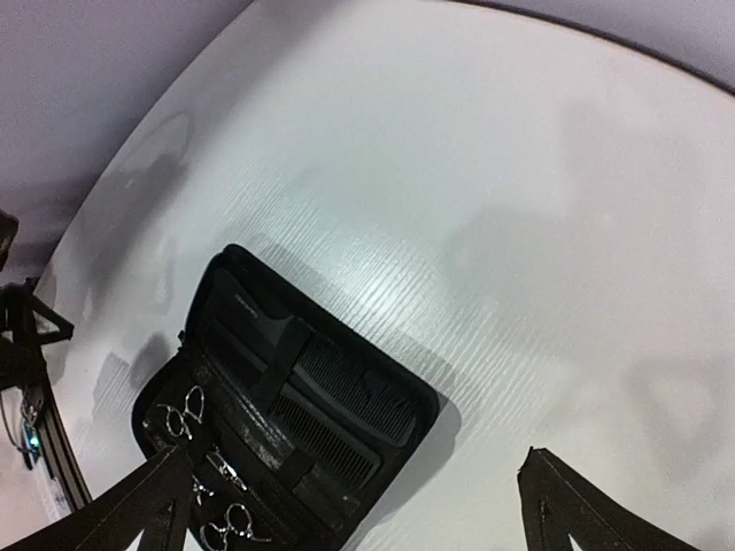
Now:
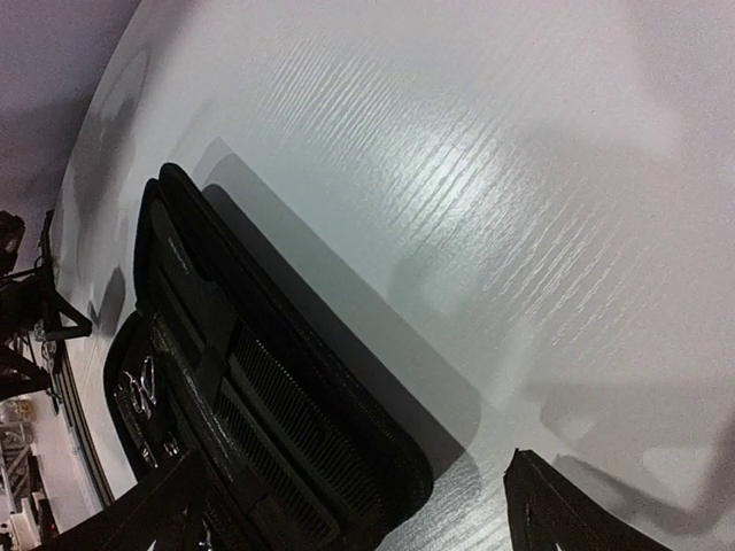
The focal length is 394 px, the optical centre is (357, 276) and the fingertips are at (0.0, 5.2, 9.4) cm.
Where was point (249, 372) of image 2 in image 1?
[313, 371]
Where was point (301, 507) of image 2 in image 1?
[348, 460]
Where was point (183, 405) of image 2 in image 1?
[228, 419]
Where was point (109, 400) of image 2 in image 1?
[137, 433]
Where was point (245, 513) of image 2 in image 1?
[290, 489]
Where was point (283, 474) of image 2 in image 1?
[333, 440]
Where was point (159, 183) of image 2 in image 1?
[225, 255]
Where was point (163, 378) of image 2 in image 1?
[208, 402]
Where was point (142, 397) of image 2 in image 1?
[183, 422]
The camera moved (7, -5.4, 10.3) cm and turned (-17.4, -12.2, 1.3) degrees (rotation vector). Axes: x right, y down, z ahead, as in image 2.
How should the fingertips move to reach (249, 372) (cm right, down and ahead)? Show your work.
In image 1: (313, 371)
Lens distortion: small
Without the rotation = (313, 371) rotated by (17.4, 12.2, -1.3) degrees = (399, 249)
Disparity in x = 399 - 249 = 150 px
Pixels from centre = 399 - 357 = 42 px
Depth = (focal length * move right - pixels from centre * move ahead) / disparity = (394 * 7 - 42 * 10.3) / 150 = (2758 - 432.6) / 150 = 2325.4 / 150 = 15.5 cm
Right of the camera ≈ -4.4 cm
Down from the camera ≈ 4.0 cm
Offset = (right, down, depth) - fingertips = (-4.4, 4.0, 15.5) - (0.0, 5.2, 9.4) = (-4.4, -1.2, 6.1) cm
Would closing now pinch that exact spot? no
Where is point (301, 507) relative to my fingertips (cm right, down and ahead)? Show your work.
In image 1: (348, 460)
Lens distortion: significant, but it mostly cancels in the depth
Without the rotation = (348, 460) rotated by (17.4, 12.2, -1.3) degrees = (433, 330)
Disparity in y = 330 - 507 = -177 px
Pixels from centre = 330 - 276 = 54 px
Depth = (focal length * move down - pixels from centre * move ahead) / disparity = (394 * (-5.4) - 54 * 10.3) / (-177) = (-2127.6 - 556.2) / (-177) = -2683.8 / (-177) = 15.2 cm
Right of the camera ≈ -2.5 cm
Down from the camera ≈ 10.2 cm
Offset = (right, down, depth) - fingertips = (-2.5, 10.2, 15.2) - (0.0, 5.2, 9.4) = (-2.5, 5.0, 5.8) cm
Would closing now pinch that exact spot? no
